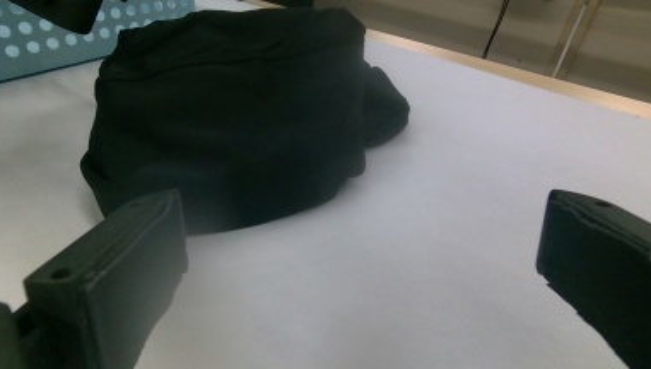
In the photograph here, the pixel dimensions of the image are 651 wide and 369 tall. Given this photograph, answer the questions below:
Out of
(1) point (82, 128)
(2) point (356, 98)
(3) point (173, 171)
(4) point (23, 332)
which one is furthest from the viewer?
(1) point (82, 128)

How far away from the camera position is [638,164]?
25.6 cm

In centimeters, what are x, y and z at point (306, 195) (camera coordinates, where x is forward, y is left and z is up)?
(20.0, 1.0, -0.6)

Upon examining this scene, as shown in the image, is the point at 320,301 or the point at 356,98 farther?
the point at 356,98

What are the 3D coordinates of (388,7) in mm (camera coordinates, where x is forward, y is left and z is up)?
(1474, -254, 712)

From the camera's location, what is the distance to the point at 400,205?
0.211 meters

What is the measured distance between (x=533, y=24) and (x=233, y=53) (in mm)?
1355

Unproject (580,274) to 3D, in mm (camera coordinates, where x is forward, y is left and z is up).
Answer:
(79, -55, -19)

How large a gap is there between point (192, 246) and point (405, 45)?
0.417m

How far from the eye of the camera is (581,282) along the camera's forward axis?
79mm

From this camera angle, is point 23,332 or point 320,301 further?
point 320,301

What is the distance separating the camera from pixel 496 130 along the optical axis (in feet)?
0.930

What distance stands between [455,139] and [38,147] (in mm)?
283

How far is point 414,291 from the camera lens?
16.7cm

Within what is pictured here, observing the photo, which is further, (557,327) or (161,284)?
(557,327)

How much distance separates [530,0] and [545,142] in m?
1.205

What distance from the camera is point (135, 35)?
0.690 ft

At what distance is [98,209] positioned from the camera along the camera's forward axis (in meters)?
0.197

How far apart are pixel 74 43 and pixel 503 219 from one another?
374 millimetres

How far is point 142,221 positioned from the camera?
7.4 centimetres

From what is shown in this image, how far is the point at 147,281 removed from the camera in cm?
7.3

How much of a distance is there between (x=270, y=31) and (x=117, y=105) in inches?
3.65

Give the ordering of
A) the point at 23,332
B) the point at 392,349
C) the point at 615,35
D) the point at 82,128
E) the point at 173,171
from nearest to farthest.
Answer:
1. the point at 23,332
2. the point at 392,349
3. the point at 173,171
4. the point at 82,128
5. the point at 615,35
